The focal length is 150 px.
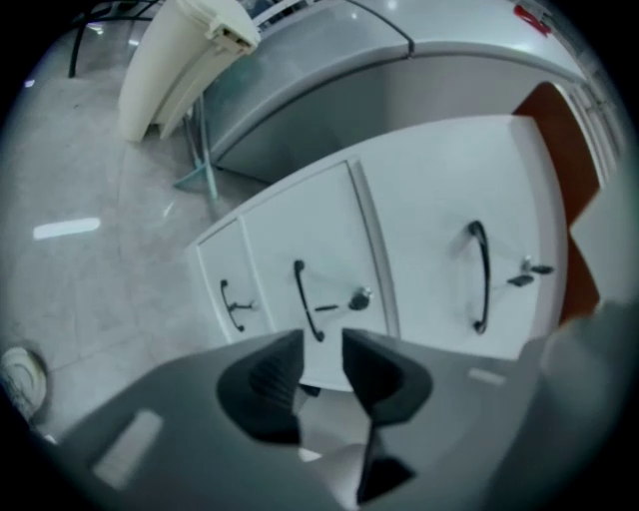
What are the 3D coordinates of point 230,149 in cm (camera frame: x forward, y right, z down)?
(35.1, -26.9, -32.2)

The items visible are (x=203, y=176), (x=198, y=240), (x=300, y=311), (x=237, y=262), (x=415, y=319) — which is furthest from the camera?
(x=203, y=176)

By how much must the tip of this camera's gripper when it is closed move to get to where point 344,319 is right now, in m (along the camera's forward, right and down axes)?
(0.056, 0.020, 0.019)

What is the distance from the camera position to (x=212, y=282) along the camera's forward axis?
287 millimetres

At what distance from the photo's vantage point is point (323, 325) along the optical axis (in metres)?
0.18

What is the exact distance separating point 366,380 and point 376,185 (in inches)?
5.89

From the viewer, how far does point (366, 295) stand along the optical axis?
146 millimetres

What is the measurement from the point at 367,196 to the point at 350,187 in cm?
2.0

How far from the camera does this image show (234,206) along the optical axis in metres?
0.48

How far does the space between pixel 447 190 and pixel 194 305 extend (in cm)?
53.5

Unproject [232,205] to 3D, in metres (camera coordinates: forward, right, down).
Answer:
(0.475, -0.315, -0.186)

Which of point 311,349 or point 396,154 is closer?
point 396,154

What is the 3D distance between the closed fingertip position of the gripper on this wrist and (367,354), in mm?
43

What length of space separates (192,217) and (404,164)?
0.51 m

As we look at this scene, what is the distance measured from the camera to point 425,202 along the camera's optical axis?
11.2cm

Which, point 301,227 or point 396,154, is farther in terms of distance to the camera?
point 301,227

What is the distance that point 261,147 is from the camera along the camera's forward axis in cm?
39.7

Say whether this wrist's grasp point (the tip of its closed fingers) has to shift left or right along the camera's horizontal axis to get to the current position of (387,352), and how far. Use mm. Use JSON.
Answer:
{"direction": "right", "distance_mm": 24}

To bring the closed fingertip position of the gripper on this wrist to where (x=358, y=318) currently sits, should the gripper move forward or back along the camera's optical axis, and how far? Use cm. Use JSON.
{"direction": "forward", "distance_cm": 4.9}

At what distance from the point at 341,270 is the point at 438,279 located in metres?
0.10

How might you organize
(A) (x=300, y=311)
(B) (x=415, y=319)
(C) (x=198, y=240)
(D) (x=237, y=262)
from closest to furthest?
(B) (x=415, y=319), (A) (x=300, y=311), (D) (x=237, y=262), (C) (x=198, y=240)

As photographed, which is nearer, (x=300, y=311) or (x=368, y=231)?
(x=368, y=231)

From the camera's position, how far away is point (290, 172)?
0.61 metres

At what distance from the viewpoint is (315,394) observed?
60.3 cm

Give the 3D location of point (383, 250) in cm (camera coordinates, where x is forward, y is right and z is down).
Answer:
(13.6, 6.0, -0.7)

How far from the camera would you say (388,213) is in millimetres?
127

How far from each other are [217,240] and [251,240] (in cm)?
10.2
